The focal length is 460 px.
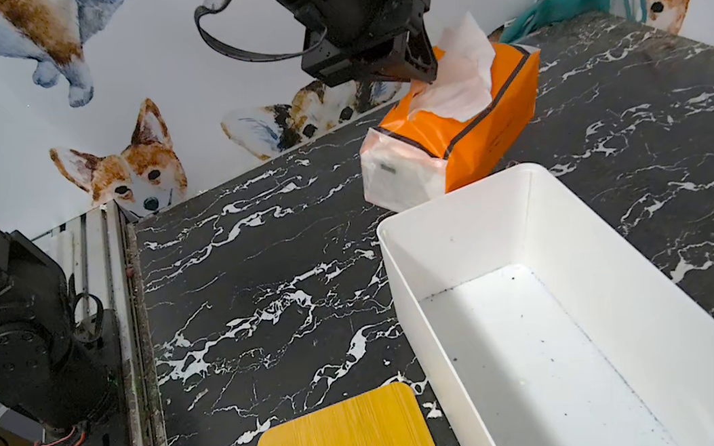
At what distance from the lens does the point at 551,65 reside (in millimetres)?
644

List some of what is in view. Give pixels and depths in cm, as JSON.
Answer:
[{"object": "white tissue box", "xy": [651, 307], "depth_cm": 27.3}]

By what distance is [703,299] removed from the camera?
0.353m

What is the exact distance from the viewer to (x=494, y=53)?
0.405 metres

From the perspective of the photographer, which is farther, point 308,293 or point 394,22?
point 308,293

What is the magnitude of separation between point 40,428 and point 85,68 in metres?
0.376

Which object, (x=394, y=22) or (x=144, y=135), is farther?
(x=144, y=135)

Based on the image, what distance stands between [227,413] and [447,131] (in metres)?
0.279

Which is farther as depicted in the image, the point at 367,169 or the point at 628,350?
the point at 367,169

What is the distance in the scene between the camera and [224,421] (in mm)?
347

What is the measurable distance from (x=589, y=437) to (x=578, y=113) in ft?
1.215

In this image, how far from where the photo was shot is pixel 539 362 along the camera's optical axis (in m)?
0.336

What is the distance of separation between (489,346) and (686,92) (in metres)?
0.387

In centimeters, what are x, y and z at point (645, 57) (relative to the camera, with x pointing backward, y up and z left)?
(-61.0, 18.0, -34.9)

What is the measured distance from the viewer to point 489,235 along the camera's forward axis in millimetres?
381

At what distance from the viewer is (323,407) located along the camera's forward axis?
0.342 m

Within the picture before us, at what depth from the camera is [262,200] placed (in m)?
0.553

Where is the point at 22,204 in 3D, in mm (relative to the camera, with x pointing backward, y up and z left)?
(-577, 20, 434)
